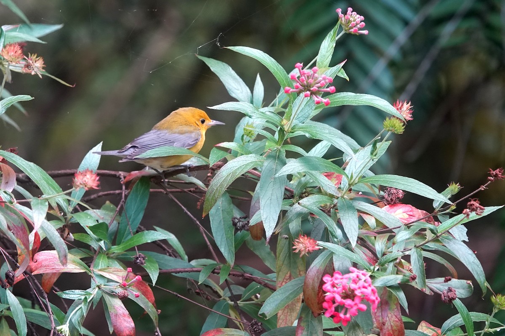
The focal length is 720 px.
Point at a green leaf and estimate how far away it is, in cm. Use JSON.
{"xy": [271, 190], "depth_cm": 74.7}
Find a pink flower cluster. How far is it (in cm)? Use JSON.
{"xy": [348, 294], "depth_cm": 68.6}
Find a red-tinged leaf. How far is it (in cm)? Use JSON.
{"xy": [287, 275], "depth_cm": 79.3}
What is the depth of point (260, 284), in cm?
87.4
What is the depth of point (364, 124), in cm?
117.8
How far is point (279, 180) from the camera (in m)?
0.75
